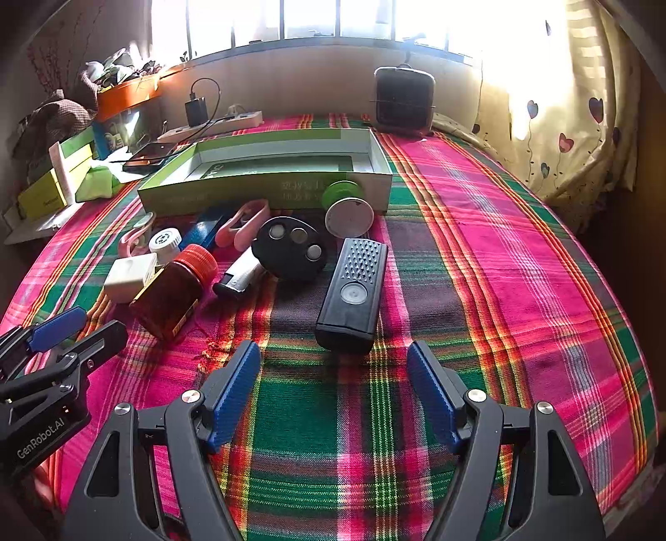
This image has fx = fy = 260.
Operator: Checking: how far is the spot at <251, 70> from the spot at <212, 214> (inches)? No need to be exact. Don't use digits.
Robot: twenty-three inches
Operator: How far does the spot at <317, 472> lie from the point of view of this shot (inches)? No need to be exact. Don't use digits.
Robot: three inches
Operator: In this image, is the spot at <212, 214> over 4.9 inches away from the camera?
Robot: yes
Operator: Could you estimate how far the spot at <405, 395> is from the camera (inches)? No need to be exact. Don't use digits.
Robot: four inches
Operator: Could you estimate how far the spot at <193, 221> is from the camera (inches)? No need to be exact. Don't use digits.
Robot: eight inches
